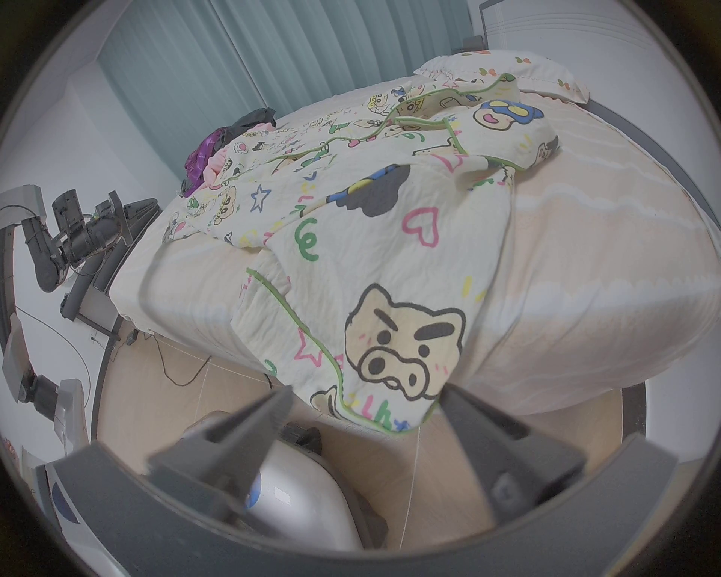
Prompt: Report the depth value at the spot at [405, 171]. (in cm)
Response: 8.4 centimetres

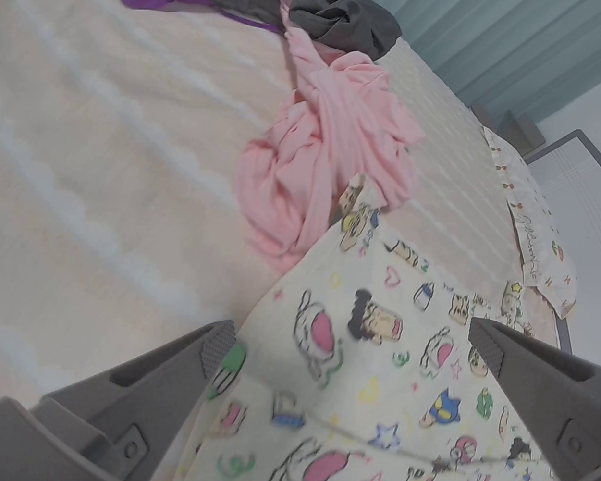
Prompt: Report the depth value at the spot at [453, 196]. (in cm)
Response: 39.1 centimetres

